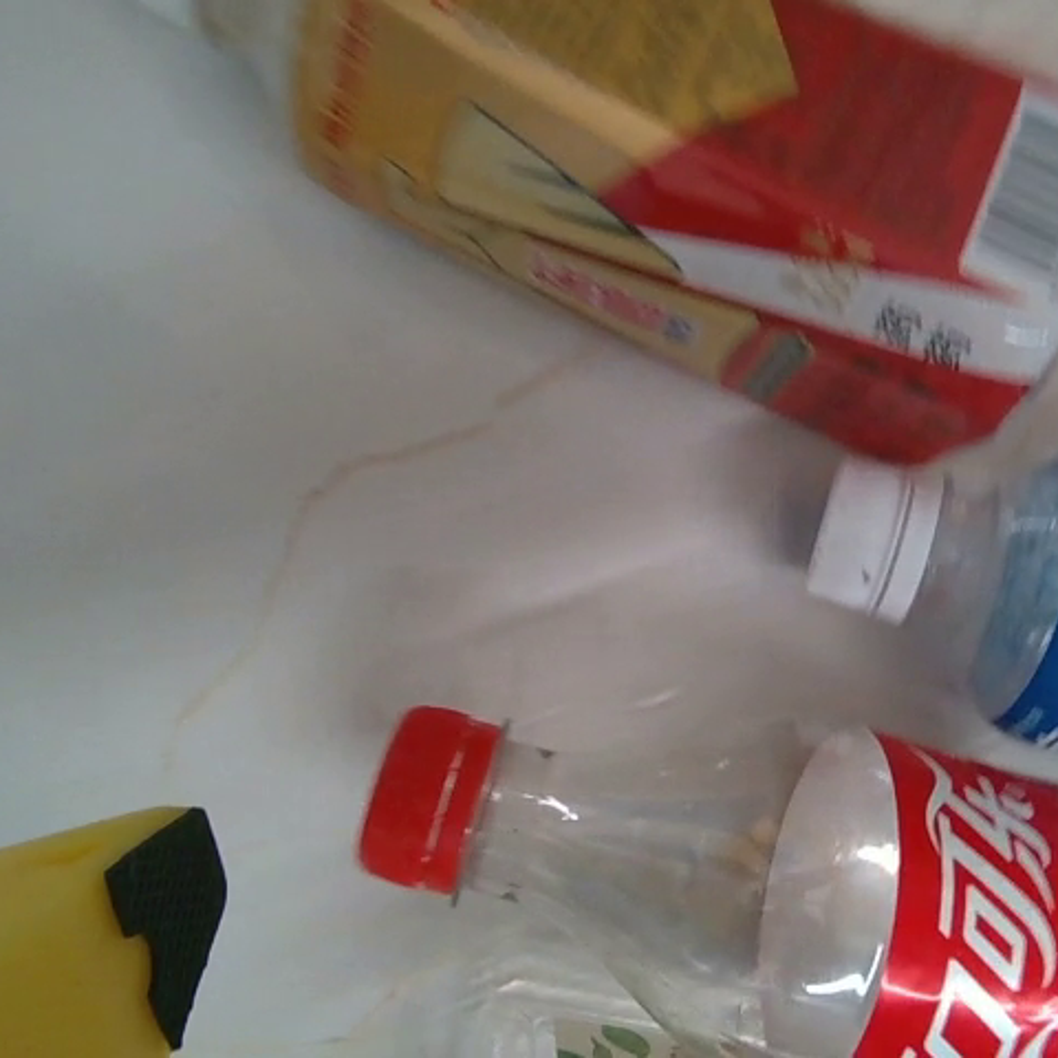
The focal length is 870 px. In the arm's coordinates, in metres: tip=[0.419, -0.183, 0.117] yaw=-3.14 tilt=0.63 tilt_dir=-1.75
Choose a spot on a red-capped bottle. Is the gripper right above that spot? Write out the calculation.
Red-capped bottle: at (653, 849)
Spot straight below the gripper: (604, 781)
Gap right in the picture ≈ 0.008 m
Gap up in the picture ≈ -0.011 m
Picture right, in the arm's axes = (cos(yaw), sin(yaw)) = (cos(-3.14), sin(-3.14)) = (-1.000, -0.002)
Picture up, in the arm's axes = (-sin(yaw), cos(yaw)) = (0.002, -1.000)
Move = gap right × picture right + gap up × picture up = 0.008 × (-1.000, -0.002) + (-0.011) × (0.002, -1.000) = (-0.008, 0.011) m
Target = tip + move = (0.419, -0.183) + (-0.008, 0.011) = (0.411, -0.172) m
Distance to move = √((-0.008)² + 0.011²) = 0.014 m
Lined up (within 0.02 m)? 0.014 < 0.02, so yes
